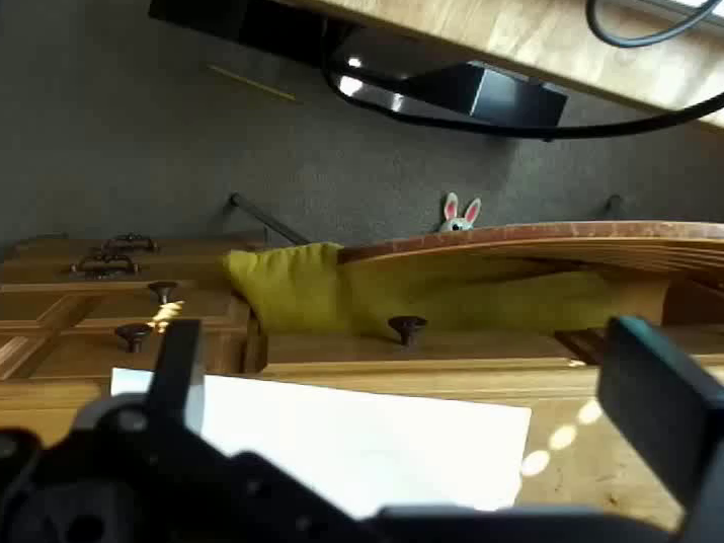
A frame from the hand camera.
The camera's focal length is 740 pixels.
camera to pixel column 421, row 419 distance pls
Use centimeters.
50.8 cm

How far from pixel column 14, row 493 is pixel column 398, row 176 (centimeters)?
124.4 cm

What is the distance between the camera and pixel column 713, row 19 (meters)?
0.537 m

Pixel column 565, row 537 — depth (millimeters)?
97 mm

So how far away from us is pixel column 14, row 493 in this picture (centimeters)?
9.5 cm

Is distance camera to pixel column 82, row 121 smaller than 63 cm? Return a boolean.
False

